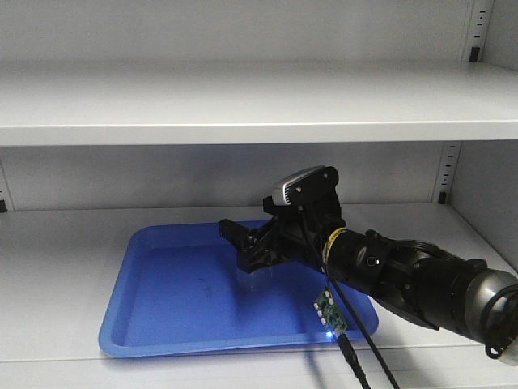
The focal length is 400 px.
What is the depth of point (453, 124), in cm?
37.2
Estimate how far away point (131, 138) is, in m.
0.359
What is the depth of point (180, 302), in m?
0.548
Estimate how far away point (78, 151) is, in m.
0.747
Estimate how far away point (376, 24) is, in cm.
67.7
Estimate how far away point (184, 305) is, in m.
0.542
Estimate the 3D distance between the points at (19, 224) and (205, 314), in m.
0.433
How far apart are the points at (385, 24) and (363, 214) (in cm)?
33.9
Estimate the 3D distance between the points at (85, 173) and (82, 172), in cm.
0.6
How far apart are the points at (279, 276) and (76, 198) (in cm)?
45.0
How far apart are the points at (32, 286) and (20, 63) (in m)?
0.369
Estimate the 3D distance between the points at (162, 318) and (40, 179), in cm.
42.2
